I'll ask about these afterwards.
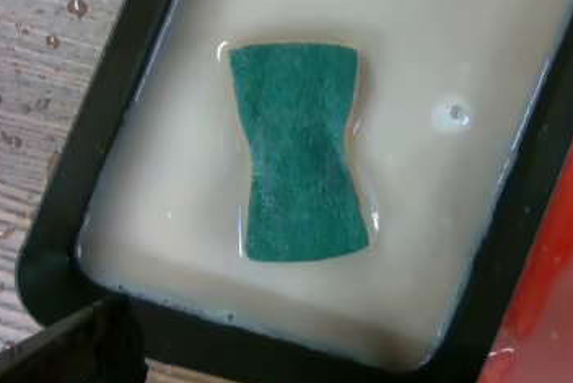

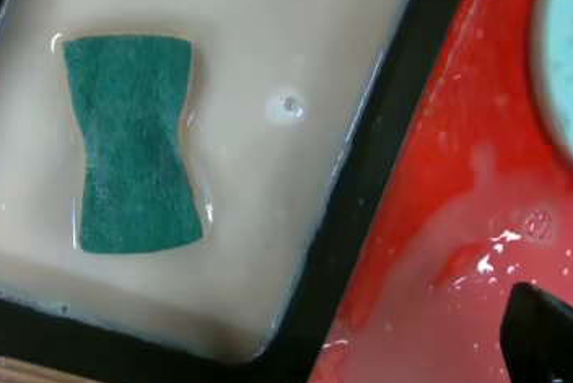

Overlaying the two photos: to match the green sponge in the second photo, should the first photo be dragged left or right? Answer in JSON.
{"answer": "left"}

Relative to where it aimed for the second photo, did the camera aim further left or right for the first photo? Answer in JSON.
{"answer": "left"}

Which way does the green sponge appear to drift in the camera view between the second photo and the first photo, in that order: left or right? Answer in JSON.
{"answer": "right"}

